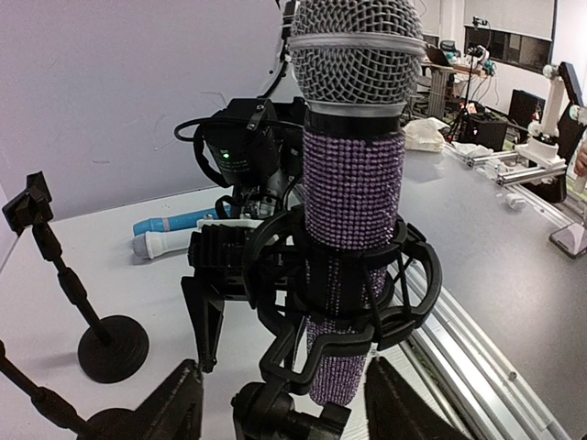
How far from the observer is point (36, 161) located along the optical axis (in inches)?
23.34

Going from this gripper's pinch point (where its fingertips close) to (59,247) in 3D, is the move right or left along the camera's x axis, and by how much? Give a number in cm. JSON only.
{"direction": "left", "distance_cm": 23.6}

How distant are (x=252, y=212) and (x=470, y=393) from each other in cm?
32.9

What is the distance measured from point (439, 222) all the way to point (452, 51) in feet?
11.62

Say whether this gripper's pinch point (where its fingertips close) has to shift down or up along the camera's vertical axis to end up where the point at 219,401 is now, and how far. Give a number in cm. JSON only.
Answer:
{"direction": "down", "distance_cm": 16.4}

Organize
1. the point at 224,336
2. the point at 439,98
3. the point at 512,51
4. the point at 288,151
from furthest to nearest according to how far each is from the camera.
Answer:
the point at 512,51 > the point at 439,98 > the point at 224,336 > the point at 288,151

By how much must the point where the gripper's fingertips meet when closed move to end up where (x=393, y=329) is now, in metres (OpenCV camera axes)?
(0.056, 0.006, 0.053)

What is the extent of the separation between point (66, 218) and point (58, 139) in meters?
0.22

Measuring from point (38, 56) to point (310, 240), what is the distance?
0.74 m

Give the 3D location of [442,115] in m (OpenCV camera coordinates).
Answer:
(1.742, -1.091, 3.033)

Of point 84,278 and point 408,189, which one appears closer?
point 84,278

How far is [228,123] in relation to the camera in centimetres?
24.2

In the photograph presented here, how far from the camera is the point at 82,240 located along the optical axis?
581 mm

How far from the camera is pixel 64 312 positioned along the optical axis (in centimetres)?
41.6

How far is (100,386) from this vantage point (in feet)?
1.03

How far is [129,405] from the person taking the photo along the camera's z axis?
0.980ft

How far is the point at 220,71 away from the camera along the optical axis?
2.156 ft

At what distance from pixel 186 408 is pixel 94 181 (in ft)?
2.48

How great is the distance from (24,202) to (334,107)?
28.5 centimetres

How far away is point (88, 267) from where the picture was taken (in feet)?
1.67

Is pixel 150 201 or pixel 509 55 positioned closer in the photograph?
pixel 150 201

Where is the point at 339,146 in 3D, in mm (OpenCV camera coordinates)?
(23, -29, 129)

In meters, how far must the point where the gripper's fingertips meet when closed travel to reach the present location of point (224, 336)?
0.33

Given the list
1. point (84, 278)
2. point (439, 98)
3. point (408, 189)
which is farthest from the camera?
point (439, 98)

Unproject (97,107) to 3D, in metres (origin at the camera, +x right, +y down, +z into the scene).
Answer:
(-0.427, -0.244, 0.597)

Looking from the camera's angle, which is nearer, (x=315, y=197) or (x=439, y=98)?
(x=315, y=197)

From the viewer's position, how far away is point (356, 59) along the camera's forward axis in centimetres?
10.7
